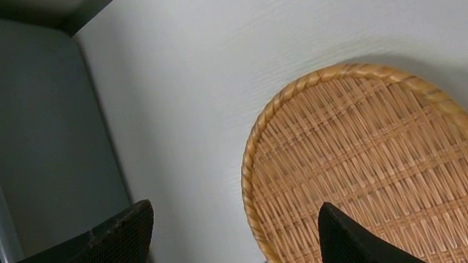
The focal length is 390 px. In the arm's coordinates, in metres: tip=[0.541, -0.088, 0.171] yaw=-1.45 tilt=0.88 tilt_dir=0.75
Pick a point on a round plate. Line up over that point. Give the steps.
Round plate: pixel (367, 139)
Spot straight below the gripper: (360, 156)
Offset right in the image ≈ 0.003 m
Offset up in the image ≈ 0.012 m
Image right, in the arm's axes = (cos(yaw), sin(yaw)) = (cos(-1.45), sin(-1.45)) = (0.121, -0.993)
Image up, in the arm's axes = (-sin(yaw), cos(yaw)) = (0.993, 0.121)
Move = offset right * image right + offset up * image up = 0.003 * (0.121, -0.993) + 0.012 * (0.993, 0.121) = (0.012, -0.002) m
Goal = tip + move = (0.541, -0.088) + (0.012, -0.002) = (0.553, -0.090) m
Distance to move = sqrt(0.012^2 + (-0.002)^2) = 0.012 m
Lined up before moving (within 0.02 m)? 0.012 < 0.02, so yes
